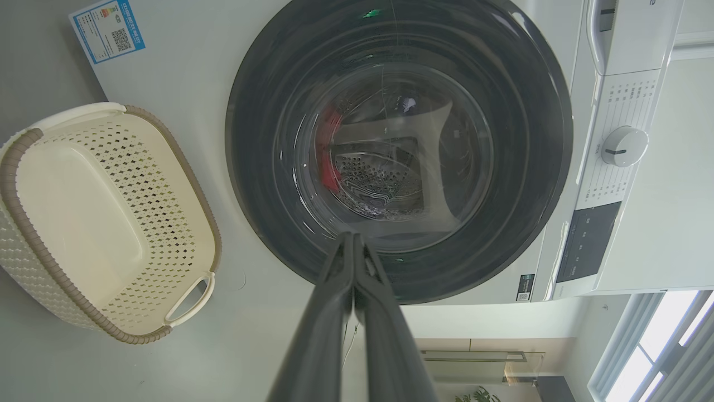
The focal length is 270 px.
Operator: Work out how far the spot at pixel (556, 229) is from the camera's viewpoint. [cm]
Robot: 38.9 cm
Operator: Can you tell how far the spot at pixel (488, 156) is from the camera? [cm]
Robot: 37.3 cm
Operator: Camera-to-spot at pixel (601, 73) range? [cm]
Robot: 30.3 cm
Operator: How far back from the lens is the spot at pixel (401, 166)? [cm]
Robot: 42.3 cm
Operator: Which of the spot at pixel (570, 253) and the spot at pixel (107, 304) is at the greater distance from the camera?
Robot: the spot at pixel (570, 253)
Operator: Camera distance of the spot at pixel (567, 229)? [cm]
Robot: 38.8 cm
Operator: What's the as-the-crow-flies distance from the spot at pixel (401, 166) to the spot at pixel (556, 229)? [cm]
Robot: 24.1 cm
